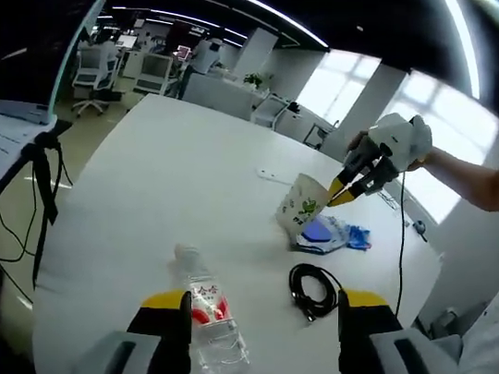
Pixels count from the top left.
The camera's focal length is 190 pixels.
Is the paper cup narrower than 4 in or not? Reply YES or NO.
YES

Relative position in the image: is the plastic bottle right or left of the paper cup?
left

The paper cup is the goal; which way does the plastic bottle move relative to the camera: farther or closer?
farther

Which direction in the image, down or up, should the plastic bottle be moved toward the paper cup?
up

